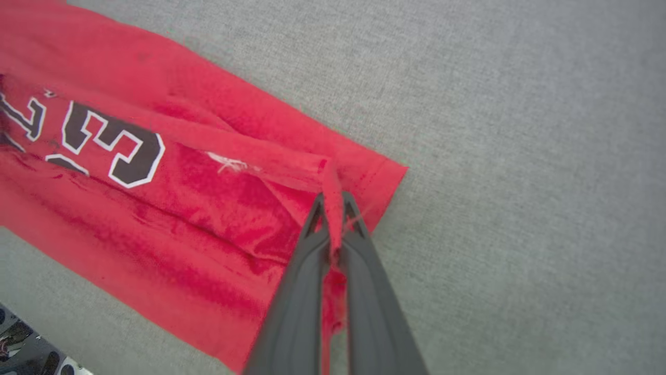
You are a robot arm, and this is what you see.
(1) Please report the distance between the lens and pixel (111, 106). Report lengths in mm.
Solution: 162 millimeters.
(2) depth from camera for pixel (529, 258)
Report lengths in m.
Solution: 0.142 meters.
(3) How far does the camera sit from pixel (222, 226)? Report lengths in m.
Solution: 0.151 meters.
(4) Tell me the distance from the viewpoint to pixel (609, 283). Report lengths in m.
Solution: 0.138 meters.
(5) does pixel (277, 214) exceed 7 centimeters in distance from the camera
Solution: Yep.
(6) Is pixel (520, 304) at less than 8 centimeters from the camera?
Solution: Nope.
